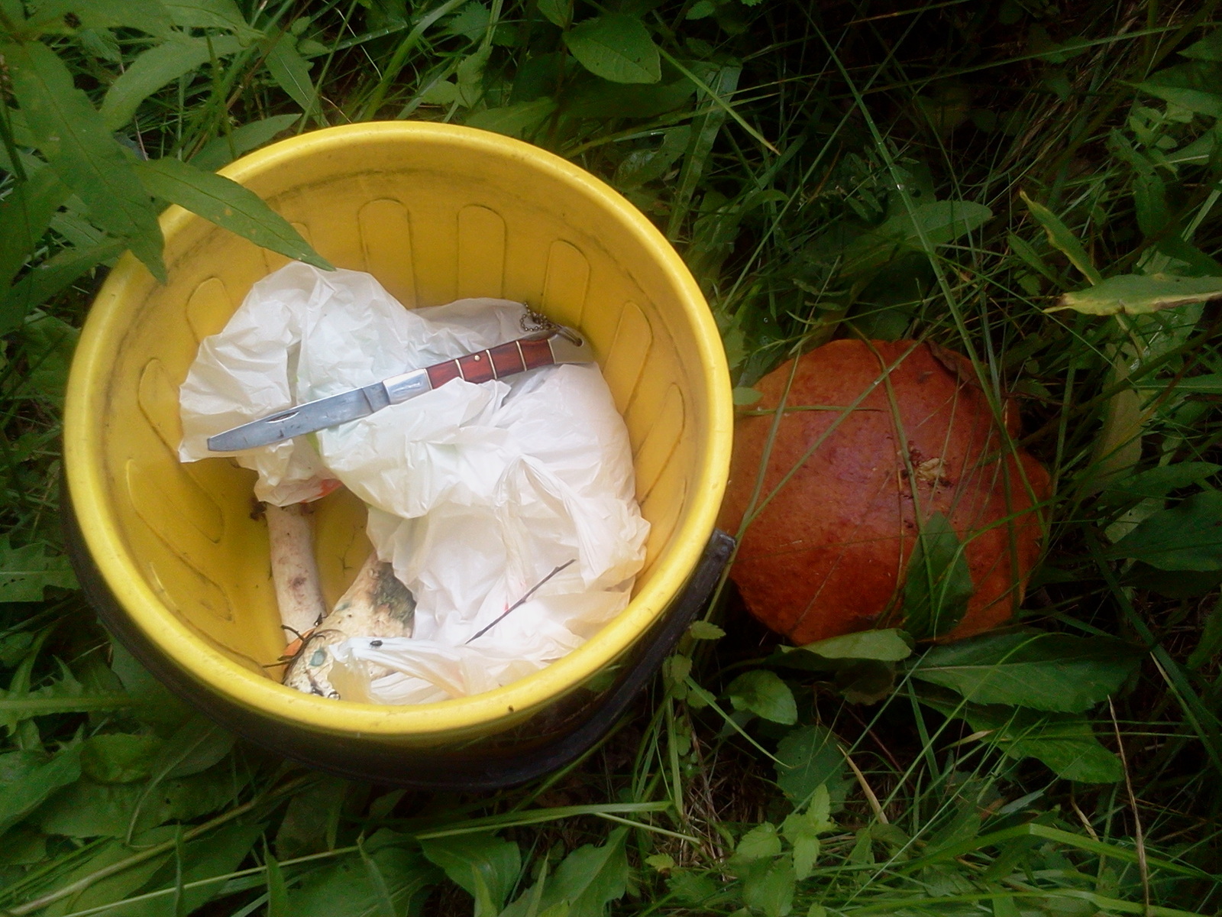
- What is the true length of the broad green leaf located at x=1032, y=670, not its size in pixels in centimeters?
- around 10.8 cm
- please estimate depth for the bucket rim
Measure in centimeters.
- around 38.3 cm
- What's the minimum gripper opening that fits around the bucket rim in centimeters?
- around 25.4 cm
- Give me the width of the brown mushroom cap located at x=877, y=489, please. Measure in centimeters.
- around 14.9 cm
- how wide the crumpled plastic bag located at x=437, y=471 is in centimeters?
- around 17.3 cm
